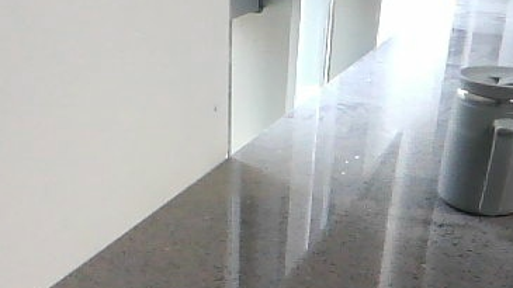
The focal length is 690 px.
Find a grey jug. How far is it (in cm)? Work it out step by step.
Position in the image: (496, 127)
Opposite edges: (479, 214), (509, 68)
Apparent size = √((509 − 479)² + (214 − 68)²) = 149 px
Physical size ≈ 13.8 cm
Depth = focal length × physical size ÷ apparent size = 690 × 13.8 ÷ 149 = 63.9 cm
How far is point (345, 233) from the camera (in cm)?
61.4
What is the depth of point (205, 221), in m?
0.625
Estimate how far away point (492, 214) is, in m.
0.647
